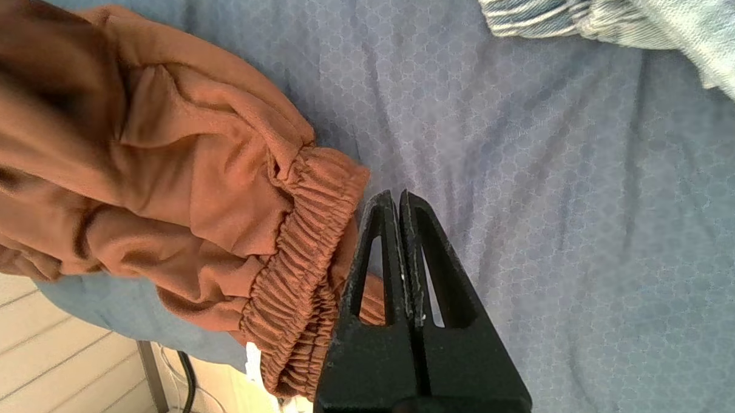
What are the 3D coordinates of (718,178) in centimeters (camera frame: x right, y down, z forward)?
(15.4, -1.2, 17.0)

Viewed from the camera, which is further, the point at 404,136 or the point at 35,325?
the point at 35,325

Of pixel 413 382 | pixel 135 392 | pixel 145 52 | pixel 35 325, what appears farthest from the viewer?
pixel 135 392

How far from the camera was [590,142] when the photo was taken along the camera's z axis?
18.3cm

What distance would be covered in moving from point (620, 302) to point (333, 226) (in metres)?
0.152

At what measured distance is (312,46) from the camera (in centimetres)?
22.6

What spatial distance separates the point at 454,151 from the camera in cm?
21.0

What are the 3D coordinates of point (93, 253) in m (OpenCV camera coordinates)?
(-0.205, 0.035, 0.288)

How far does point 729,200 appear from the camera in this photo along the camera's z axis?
0.171 meters

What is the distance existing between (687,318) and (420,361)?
188 mm

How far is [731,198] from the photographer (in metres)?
0.170

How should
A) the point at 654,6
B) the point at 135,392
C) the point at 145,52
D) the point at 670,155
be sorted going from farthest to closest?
the point at 135,392 > the point at 145,52 > the point at 670,155 > the point at 654,6

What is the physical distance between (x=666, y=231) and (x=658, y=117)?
5.4 centimetres

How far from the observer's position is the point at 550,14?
0.163m

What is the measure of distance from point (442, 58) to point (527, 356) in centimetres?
17.5

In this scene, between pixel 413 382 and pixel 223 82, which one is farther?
pixel 223 82

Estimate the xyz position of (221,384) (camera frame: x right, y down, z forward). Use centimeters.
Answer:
(-54.0, 65.7, 143.0)

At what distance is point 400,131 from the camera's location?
21.9cm

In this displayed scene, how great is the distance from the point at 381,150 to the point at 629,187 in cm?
12.6

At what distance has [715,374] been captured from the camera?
0.193 metres

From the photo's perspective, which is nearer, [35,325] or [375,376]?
[375,376]

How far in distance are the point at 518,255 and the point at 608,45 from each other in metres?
0.108

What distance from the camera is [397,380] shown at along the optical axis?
7.0cm
